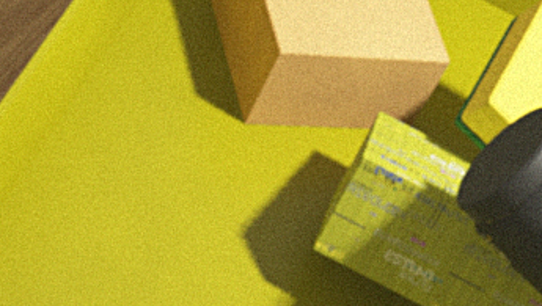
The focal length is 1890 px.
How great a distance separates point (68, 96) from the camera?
1116mm

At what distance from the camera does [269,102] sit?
1173mm

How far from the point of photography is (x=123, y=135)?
1.146 meters

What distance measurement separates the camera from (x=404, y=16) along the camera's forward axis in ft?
3.916

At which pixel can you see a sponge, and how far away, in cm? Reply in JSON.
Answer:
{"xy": [539, 74], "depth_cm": 113.2}

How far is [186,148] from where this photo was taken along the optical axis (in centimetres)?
115.7

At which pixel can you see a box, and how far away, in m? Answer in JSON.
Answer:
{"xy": [325, 27], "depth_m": 1.163}

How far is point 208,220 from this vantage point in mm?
1126

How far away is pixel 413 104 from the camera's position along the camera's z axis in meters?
1.209
